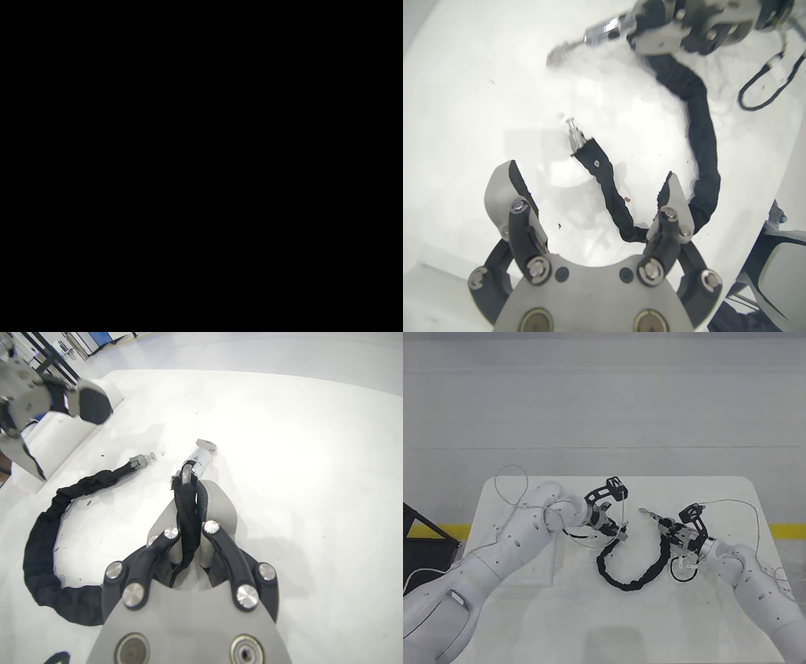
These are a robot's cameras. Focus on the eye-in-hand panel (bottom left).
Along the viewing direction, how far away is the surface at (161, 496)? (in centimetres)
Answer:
18.1
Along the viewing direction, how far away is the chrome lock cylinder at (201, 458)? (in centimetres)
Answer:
14.0
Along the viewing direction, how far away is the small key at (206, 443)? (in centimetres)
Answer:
18.1
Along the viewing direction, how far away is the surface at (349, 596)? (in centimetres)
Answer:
8.7
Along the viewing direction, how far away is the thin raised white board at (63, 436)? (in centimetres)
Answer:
30.1
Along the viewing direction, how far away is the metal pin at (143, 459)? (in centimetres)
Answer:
21.0
